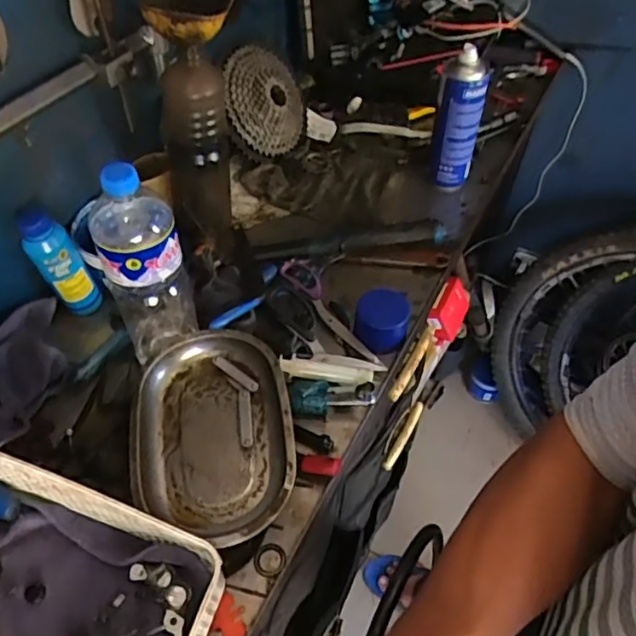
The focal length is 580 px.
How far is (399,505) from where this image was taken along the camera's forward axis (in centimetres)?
152.0

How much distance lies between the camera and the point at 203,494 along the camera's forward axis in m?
0.56

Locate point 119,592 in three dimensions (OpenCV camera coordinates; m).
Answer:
(-0.171, 0.236, 0.500)

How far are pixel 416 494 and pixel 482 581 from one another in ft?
3.99

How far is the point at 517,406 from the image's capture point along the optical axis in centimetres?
150.9

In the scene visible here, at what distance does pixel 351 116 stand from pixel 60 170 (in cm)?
51.8

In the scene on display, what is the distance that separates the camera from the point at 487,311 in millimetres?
1411

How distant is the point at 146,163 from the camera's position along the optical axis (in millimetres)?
784

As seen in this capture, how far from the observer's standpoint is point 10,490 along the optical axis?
536 mm

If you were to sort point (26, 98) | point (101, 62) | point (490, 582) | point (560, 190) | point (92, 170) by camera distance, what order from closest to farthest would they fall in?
point (490, 582) < point (26, 98) < point (101, 62) < point (92, 170) < point (560, 190)

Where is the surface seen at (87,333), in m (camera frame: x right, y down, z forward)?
(-0.294, 0.020, 0.738)

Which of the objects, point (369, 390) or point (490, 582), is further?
point (369, 390)

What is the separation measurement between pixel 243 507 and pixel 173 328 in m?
0.24

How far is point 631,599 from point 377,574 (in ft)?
3.69

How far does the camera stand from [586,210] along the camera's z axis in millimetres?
1413

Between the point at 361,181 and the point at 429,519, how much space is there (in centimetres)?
99.0

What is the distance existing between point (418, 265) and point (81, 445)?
47.0cm

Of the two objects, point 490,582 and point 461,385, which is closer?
point 490,582

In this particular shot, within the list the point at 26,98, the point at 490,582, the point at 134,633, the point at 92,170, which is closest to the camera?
the point at 490,582

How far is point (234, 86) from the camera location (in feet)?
2.81

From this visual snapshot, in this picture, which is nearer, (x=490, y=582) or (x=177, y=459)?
(x=490, y=582)

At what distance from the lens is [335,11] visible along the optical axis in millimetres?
1032

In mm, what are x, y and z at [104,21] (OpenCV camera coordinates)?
(-226, -314, 614)
